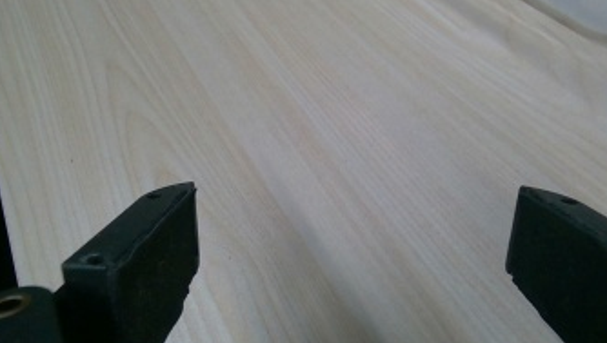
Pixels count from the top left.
1. Give me the range from the camera to the spot at pixel (437,124). In meters, please.
0.17 metres
2. Distance from the spot at pixel (502,158) to the spot at pixel (240,53)? In meters, please.
0.14 metres
3. Calculate the distance from the spot at pixel (478,302) to the spot at pixel (437,124). In meters, please.
0.08 metres
4. 0.31 metres — is the spot at pixel (478,302) closer than that to the camera?
yes
